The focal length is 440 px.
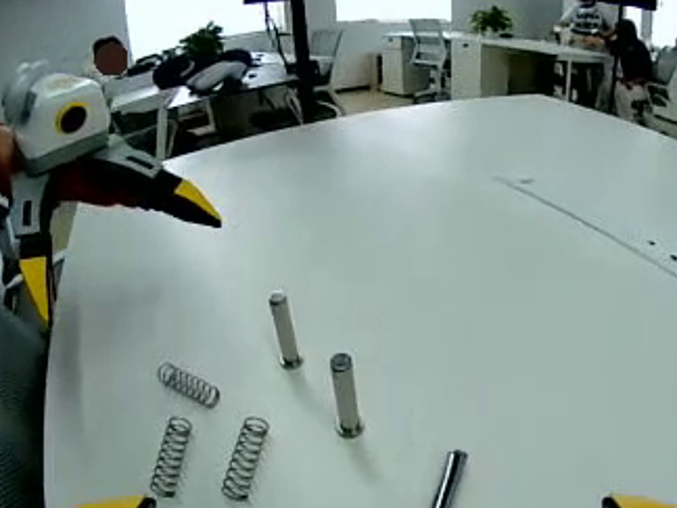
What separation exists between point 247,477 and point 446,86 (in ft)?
15.003

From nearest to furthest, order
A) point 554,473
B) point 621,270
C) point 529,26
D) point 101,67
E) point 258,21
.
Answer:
point 554,473
point 621,270
point 101,67
point 258,21
point 529,26

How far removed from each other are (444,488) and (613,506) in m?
0.132

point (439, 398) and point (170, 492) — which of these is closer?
point (170, 492)

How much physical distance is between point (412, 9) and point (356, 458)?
217.71 inches

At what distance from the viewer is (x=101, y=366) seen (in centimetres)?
31.9

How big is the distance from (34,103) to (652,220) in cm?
65.0

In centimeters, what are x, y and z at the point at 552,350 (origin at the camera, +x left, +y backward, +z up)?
(-15.6, -29.0, -6.9)

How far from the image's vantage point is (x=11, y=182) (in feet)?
0.912

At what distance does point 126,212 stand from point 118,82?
7.803 feet

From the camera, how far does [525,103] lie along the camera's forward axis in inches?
40.01

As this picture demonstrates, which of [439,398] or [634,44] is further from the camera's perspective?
[634,44]

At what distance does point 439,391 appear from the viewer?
10.65 inches

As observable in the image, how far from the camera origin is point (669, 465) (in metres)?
0.188

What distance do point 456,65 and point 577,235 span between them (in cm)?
387.3

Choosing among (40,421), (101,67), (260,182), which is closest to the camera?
(40,421)

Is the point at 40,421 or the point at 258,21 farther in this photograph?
the point at 258,21

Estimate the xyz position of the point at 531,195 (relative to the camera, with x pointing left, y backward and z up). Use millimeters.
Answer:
(-243, -521, 79)

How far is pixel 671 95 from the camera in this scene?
3.195m

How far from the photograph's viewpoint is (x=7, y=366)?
0.956ft

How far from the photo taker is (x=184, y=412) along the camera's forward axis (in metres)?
0.274

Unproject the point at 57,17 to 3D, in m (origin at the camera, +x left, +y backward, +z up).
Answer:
(2.808, -3.238, 2.386)

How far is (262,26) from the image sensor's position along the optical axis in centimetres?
416.9
